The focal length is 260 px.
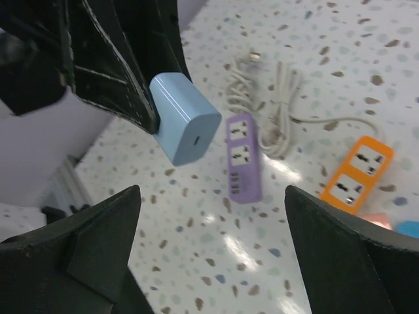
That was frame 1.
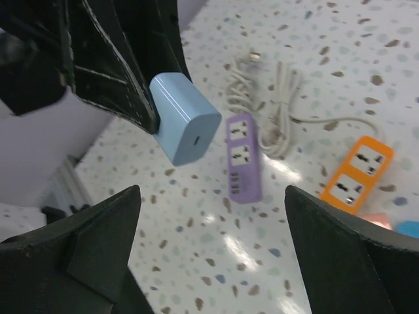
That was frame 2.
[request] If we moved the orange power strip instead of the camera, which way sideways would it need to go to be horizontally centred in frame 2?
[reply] left
